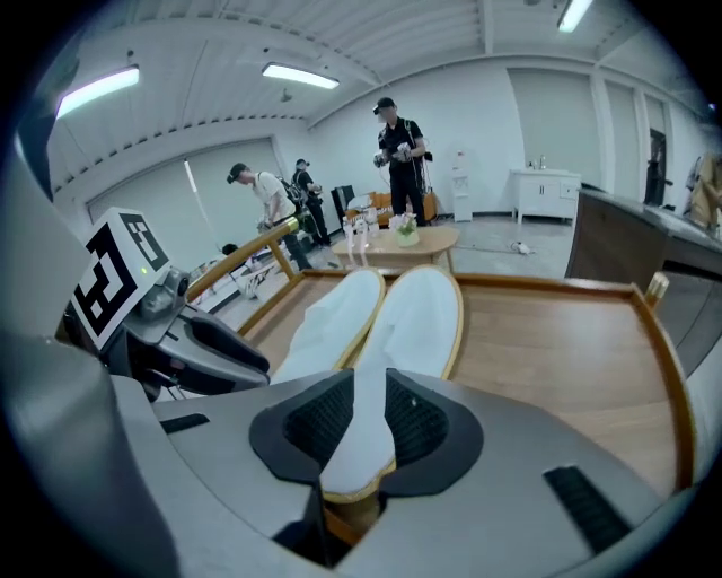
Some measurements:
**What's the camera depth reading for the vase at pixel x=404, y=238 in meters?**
0.966 m

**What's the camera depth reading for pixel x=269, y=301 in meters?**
0.350 m

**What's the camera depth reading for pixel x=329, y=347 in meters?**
0.209 m

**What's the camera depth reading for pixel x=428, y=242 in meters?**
0.978 m

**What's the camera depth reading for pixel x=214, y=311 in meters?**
2.181 m

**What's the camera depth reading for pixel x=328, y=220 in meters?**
3.956 m

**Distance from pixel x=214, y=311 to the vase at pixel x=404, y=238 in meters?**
3.020 m

